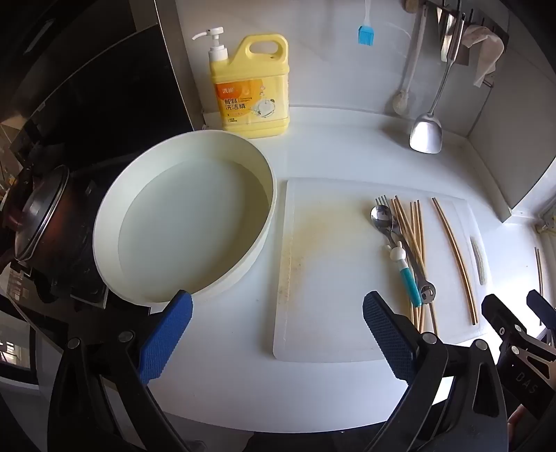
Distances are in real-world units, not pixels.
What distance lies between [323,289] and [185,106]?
40.6 centimetres

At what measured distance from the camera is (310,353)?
0.218 m

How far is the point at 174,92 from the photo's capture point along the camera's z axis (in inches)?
11.91

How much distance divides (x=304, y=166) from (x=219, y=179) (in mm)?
151

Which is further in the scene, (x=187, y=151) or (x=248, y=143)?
(x=187, y=151)

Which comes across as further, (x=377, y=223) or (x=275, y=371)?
(x=377, y=223)

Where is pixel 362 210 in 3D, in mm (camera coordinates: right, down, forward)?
(128, -33, 306)

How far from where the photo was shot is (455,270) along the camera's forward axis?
24.9 centimetres

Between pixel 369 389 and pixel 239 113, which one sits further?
pixel 239 113

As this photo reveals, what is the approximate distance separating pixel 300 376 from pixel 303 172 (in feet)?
1.025

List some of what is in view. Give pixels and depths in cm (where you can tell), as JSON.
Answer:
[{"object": "pot", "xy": [38, 216]}, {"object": "round white basin", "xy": [195, 223], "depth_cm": 29.3}, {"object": "yellow detergent jug", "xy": [252, 87], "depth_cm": 30.3}, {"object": "blue brush", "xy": [366, 35]}]

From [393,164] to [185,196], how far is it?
39.2 centimetres

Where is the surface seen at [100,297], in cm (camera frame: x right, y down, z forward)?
(-30.4, 11.2, 25.8)

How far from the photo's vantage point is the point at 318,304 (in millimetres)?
245

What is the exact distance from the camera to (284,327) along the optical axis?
0.771ft

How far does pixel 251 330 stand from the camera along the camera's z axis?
239 mm

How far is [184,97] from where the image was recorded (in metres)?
0.327

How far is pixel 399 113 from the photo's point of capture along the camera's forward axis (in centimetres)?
38.1
